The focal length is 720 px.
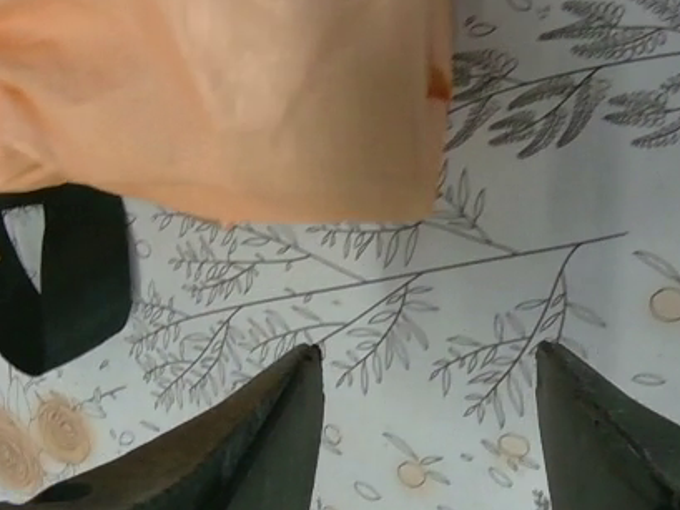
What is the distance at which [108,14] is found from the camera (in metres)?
0.140

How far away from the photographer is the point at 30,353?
24.3 centimetres

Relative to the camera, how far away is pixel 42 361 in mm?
240

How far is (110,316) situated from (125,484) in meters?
0.166

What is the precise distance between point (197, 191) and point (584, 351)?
0.308 feet

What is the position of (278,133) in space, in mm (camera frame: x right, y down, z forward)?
(-11, -22, 136)

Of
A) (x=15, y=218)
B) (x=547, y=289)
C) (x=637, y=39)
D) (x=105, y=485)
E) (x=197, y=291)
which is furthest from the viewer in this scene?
(x=15, y=218)

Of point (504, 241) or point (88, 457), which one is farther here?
point (88, 457)

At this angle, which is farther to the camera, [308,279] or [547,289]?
[308,279]

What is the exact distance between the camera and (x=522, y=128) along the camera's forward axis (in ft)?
0.519

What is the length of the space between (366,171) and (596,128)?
2.03 inches

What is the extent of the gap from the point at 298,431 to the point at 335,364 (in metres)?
0.080

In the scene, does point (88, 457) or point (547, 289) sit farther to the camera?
point (88, 457)

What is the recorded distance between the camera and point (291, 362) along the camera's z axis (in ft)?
0.436

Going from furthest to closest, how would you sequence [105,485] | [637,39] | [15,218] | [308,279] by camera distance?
[15,218]
[308,279]
[637,39]
[105,485]

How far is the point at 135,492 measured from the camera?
0.078 m

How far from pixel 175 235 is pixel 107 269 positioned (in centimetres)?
2.8

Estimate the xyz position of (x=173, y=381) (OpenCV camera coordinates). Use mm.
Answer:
(-53, 41, 241)

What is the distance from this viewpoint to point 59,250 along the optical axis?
0.764ft

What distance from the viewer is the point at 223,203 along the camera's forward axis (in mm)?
156

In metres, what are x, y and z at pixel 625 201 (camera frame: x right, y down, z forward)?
(0.062, -0.012, 0.150)

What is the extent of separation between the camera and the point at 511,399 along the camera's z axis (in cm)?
17.7

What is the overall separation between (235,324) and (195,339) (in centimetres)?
1.8
